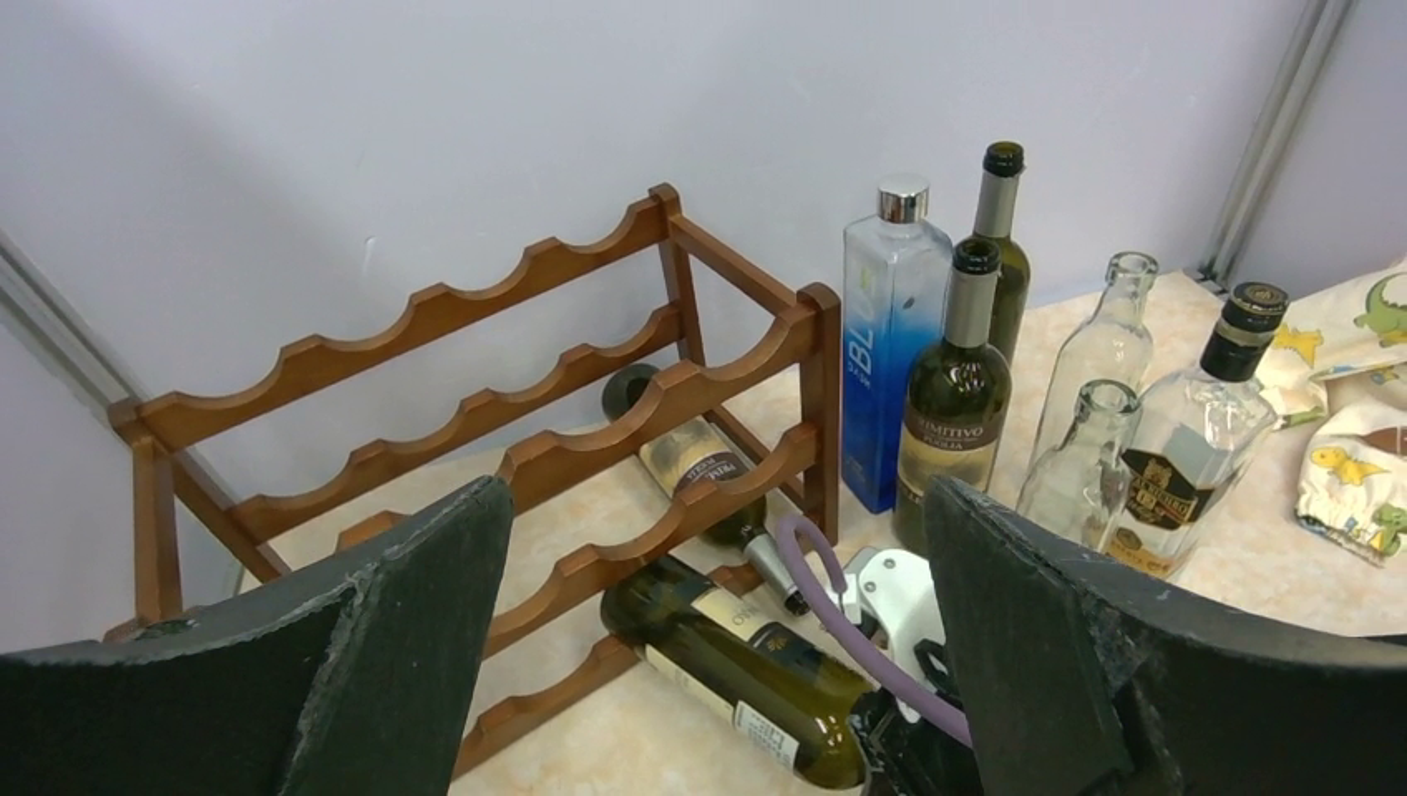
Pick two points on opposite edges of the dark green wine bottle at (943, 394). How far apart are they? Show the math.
Physical size ≈ 6.8 cm
Edge pixels: (909, 386), (1005, 410)
Size in pixels = √((1005 - 909)² + (410 - 386)²) = 99 px
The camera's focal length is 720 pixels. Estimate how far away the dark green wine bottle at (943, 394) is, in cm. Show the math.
Depth = focal length × physical size / size in pixels = 720 × 6.8 / 99 = 49.5 cm
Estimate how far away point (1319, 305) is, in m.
0.701
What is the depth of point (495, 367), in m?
0.747
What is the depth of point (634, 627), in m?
0.520
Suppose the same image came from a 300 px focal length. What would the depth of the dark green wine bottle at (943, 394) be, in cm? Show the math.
Depth = focal length × physical size / size in pixels = 300 × 6.8 / 99 = 20.6 cm
